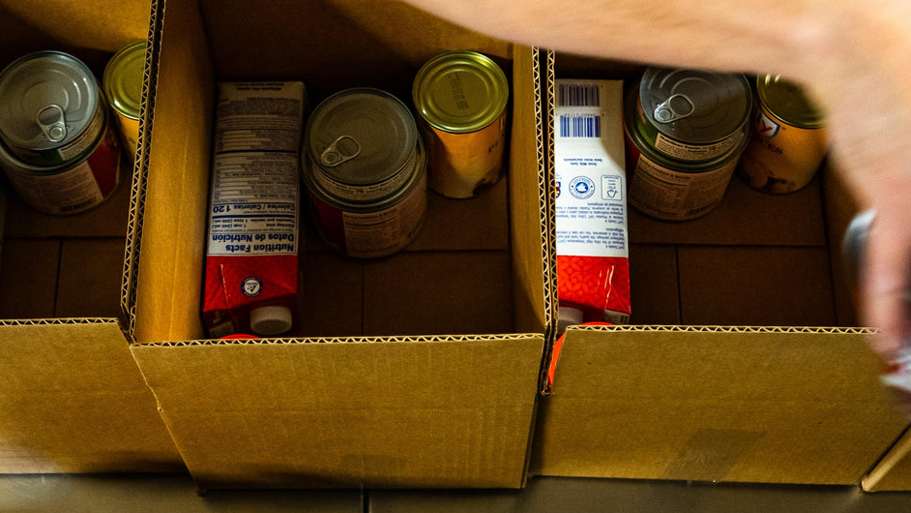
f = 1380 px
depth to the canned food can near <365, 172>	88.1 cm
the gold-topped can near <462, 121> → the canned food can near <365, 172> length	7.3 cm
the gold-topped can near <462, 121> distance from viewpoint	89.9 cm
